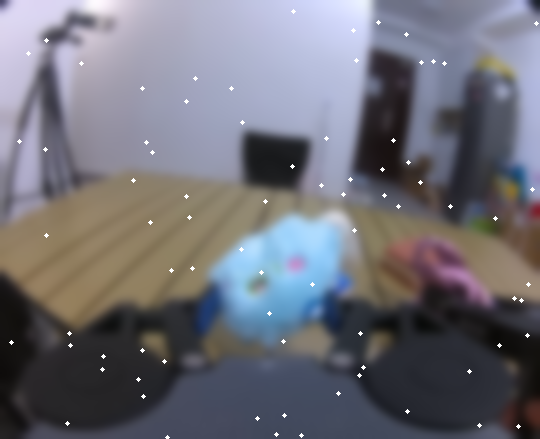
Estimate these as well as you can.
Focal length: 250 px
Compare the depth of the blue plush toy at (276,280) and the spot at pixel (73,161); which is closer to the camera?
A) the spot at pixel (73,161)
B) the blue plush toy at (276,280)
B
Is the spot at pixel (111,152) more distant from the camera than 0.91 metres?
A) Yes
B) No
A
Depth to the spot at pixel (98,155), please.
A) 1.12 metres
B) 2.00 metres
B
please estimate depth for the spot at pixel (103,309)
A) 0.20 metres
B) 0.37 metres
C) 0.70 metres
A
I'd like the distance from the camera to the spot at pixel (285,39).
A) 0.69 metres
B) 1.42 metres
B
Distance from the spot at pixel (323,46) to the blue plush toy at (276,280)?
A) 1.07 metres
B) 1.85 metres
B
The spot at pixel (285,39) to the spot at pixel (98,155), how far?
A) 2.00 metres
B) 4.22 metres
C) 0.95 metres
A
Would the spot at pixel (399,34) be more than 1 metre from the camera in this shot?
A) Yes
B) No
A
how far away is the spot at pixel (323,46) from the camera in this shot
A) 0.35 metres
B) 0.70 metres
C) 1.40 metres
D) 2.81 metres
C
